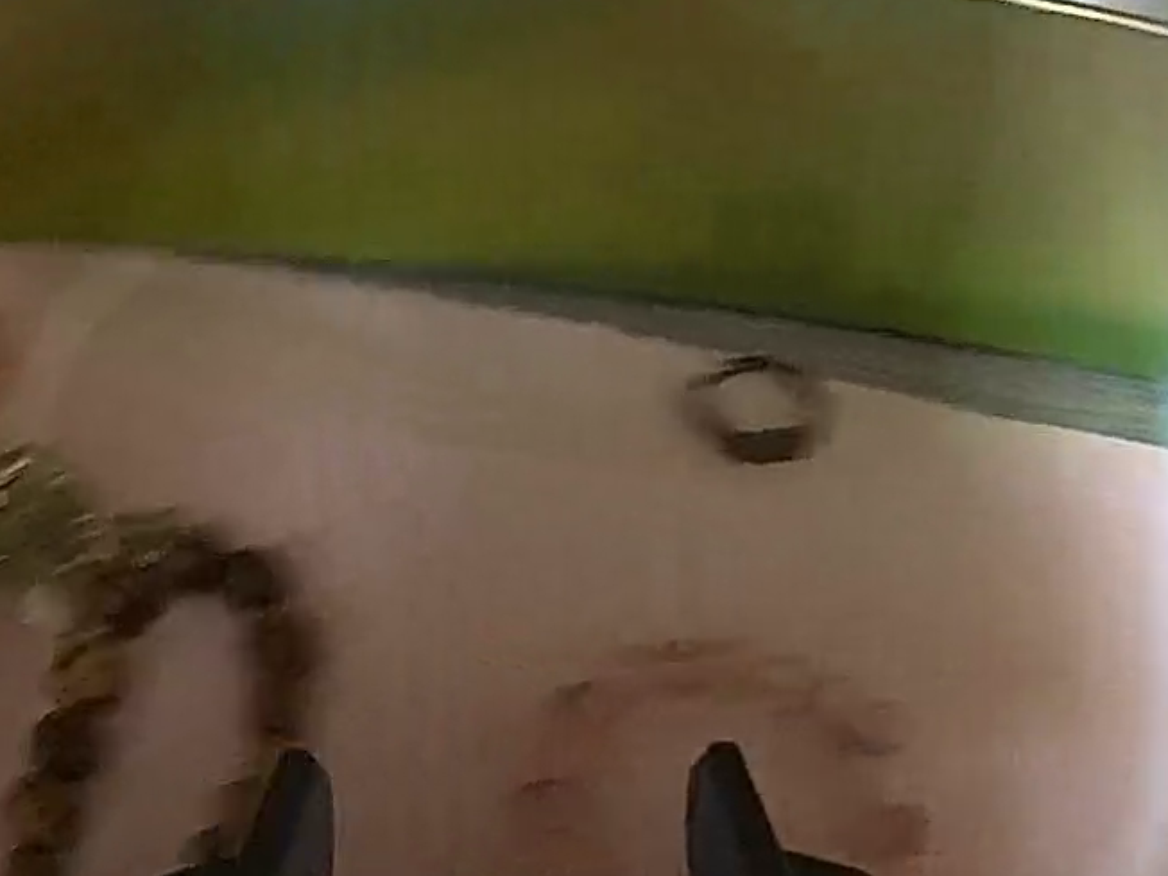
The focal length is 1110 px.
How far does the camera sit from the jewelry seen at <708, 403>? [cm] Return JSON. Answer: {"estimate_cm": 18.2}
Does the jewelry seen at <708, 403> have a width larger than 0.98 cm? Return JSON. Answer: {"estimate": true}
